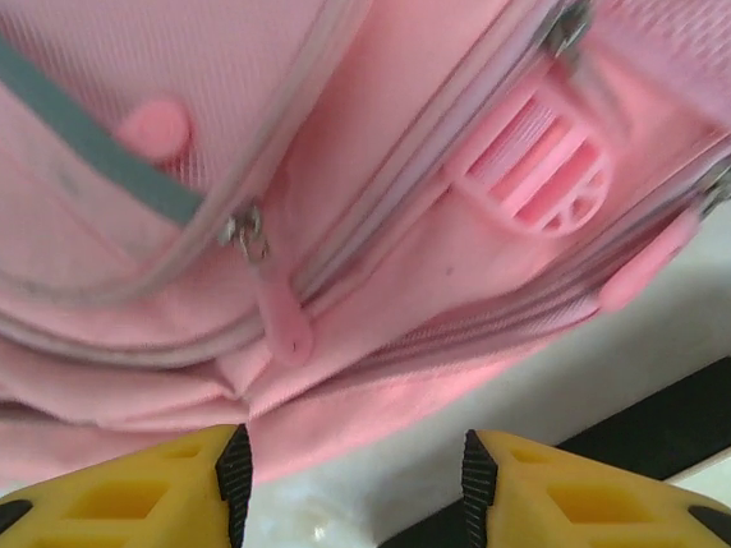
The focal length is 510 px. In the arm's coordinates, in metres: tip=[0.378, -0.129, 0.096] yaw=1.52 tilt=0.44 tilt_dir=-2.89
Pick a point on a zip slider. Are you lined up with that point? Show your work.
Zip slider: pixel (289, 335)
Going straight down, the gripper lands at: (381, 385)
Error right in the image: about -0.024 m
Error up in the image: about 0.016 m
Image right, in the arm's axes = (cos(yaw), sin(yaw)) = (cos(1.52), sin(1.52)) = (0.051, 0.999)
Image up, in the arm's axes = (-sin(yaw), cos(yaw)) = (-0.999, 0.051)
Move = error right * image right + error up * image up = -0.024 * (0.051, 0.999) + 0.016 * (-0.999, 0.051) = (-0.017, -0.023) m
Target = tip + move = (0.378, -0.129) + (-0.017, -0.023) = (0.361, -0.152) m
Length of the move = sqrt((-0.017)^2 + (-0.023)^2) = 0.029 m
Lined up (within 0.02 m)? 0.029 >= 0.02, so no
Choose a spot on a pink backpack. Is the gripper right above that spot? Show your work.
Pink backpack: pixel (289, 198)
Going straight down, the gripper lands at: (381, 385)
Error right in the image: about -0.025 m
Error up in the image: about 0.052 m
Image right, in the arm's axes = (cos(yaw), sin(yaw)) = (cos(1.52), sin(1.52)) = (0.051, 0.999)
Image up, in the arm's axes = (-sin(yaw), cos(yaw)) = (-0.999, 0.051)
Move = error right * image right + error up * image up = -0.025 * (0.051, 0.999) + 0.052 * (-0.999, 0.051) = (-0.053, -0.022) m
Target = tip + move = (0.378, -0.129) + (-0.053, -0.022) = (0.325, -0.151) m
Length of the move = sqrt((-0.053)^2 + (-0.022)^2) = 0.057 m
Lined up (within 0.02 m)? 0.057 >= 0.02, so no
